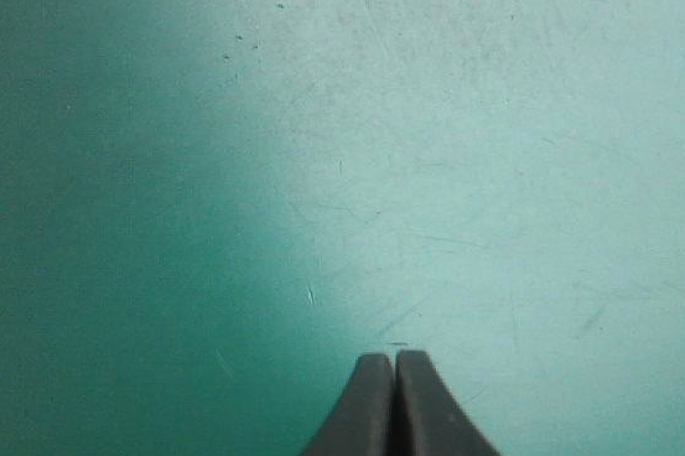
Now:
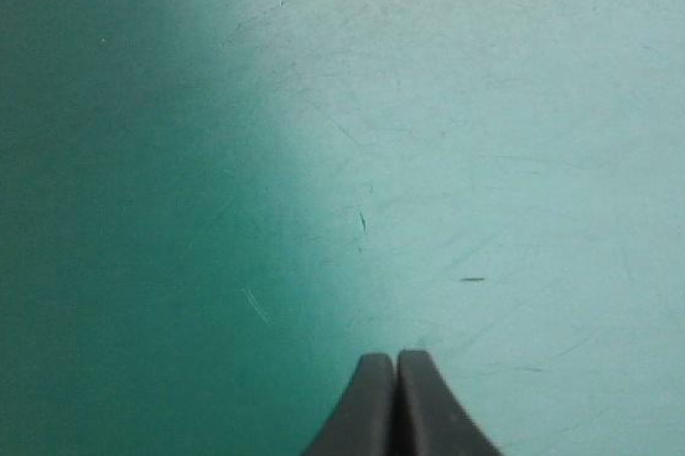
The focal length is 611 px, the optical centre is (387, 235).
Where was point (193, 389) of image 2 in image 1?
[176, 434]
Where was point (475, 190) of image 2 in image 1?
[402, 265]
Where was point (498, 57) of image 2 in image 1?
[426, 142]
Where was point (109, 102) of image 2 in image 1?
[82, 172]
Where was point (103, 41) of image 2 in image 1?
[70, 108]
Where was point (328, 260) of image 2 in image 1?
[282, 326]
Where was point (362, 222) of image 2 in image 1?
[310, 292]
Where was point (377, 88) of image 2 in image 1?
[322, 167]
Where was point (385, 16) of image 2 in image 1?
[330, 96]
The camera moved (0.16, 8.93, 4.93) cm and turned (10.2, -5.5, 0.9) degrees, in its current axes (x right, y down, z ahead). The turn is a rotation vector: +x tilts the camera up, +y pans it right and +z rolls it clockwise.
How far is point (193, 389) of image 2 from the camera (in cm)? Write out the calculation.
In image 1: (176, 434)
Lens distortion: small
Corrected for the turn = (176, 434) rotated by (-10.2, 5.5, -0.9) degrees = (230, 558)
Parallax in y = 558 - 389 = 169 px
Pixels from centre = 558 - 235 = 323 px
Depth = (focal length * move down - pixels from centre * move ahead) / parallax = (611 * 8.93 - 323 * 4.93) / 169 = (5456.23 - 1592.39) / 169 = 3863.84 / 169 = 22.9 cm
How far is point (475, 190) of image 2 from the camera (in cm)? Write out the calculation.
In image 1: (402, 265)
Lens distortion: small
Corrected for the turn = (402, 265) rotated by (-10.2, 5.5, -0.9) degrees = (464, 376)
Parallax in y = 376 - 190 = 186 px
Pixels from centre = 376 - 235 = 141 px
Depth = (focal length * move down - pixels from centre * move ahead) / parallax = (611 * 8.93 - 141 * 4.93) / 186 = (5456.23 - 695.13) / 186 = 4761.1 / 186 = 25.6 cm
